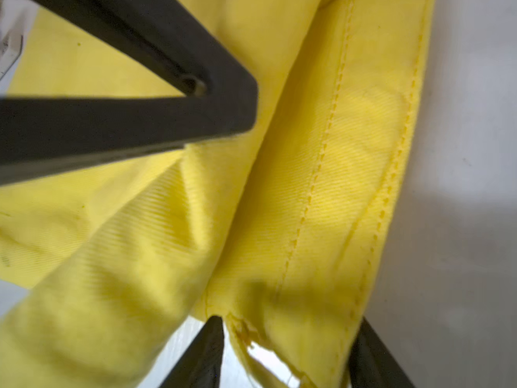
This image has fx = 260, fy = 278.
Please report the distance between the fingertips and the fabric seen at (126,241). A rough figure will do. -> It's 0.06m.
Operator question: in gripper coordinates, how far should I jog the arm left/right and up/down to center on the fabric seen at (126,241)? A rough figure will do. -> Shift 0.05m to the left and 0.03m up.
